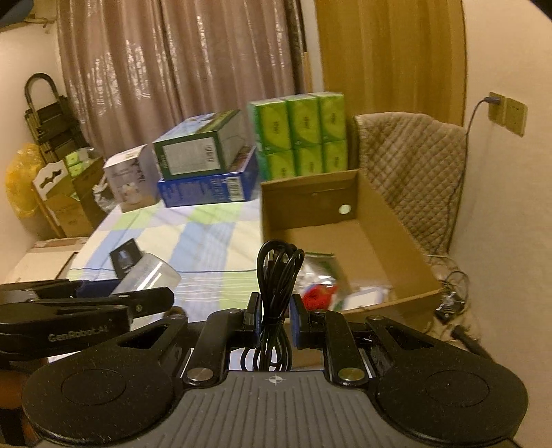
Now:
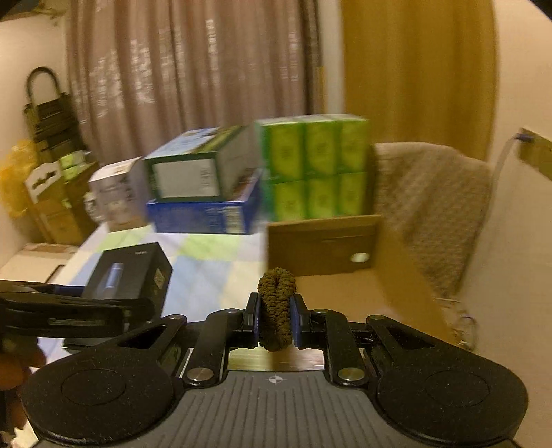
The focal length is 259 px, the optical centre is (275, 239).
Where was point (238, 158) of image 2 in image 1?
[235, 137]
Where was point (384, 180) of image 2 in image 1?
[365, 146]
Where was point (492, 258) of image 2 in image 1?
[475, 214]
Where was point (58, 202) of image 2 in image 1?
[67, 197]
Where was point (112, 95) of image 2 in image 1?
[110, 93]
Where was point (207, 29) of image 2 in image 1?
[198, 25]
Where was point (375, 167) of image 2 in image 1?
[357, 136]
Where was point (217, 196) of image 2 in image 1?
[220, 169]
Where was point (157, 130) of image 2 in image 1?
[156, 122]
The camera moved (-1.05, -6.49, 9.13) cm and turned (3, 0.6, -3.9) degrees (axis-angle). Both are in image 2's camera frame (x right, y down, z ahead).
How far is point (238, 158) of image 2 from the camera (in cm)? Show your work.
Match in image 1: (235, 137)
Lens distortion: too large to triangulate
Estimated depth ≈ 67.0 cm
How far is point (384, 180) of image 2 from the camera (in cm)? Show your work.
Match in image 1: (365, 146)
Lens distortion: too large to triangulate
Estimated depth ≈ 63.2 cm
